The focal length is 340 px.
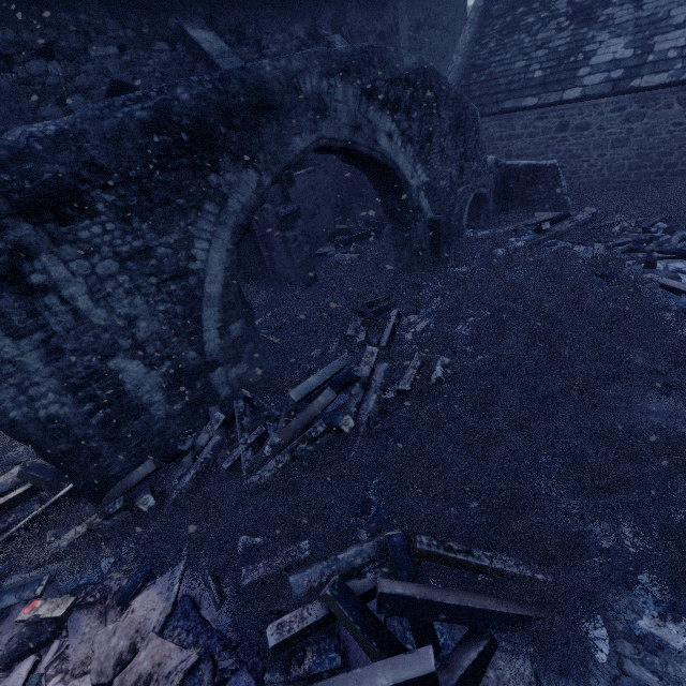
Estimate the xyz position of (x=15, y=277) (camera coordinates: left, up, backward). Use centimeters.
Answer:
(341, 69, -357)

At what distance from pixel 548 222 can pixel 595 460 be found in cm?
729

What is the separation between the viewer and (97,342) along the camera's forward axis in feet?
13.9

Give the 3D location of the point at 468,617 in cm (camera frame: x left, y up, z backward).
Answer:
(-111, -243, -303)

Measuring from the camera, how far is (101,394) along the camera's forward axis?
443 cm

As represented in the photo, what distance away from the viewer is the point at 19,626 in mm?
3980

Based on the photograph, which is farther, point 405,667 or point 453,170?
point 453,170

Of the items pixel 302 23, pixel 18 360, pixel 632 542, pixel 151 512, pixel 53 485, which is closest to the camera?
pixel 632 542

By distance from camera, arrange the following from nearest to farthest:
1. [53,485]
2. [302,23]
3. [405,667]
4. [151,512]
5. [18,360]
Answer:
1. [405,667]
2. [18,360]
3. [151,512]
4. [53,485]
5. [302,23]

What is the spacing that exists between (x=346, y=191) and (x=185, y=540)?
11.5m

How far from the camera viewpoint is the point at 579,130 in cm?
1052

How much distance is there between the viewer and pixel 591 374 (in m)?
4.86

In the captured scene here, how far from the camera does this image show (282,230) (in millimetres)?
9102

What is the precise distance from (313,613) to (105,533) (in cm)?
325

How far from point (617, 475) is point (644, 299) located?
3707mm

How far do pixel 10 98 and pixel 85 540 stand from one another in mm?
7261

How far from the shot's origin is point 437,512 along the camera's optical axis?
386cm

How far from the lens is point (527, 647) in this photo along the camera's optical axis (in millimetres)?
2867

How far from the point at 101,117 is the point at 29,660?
5917 millimetres

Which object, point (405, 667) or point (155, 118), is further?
point (155, 118)

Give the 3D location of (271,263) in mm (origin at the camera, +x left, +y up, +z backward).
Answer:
(2138, 2395, -10289)

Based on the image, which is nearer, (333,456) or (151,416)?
(333,456)

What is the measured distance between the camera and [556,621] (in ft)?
9.78
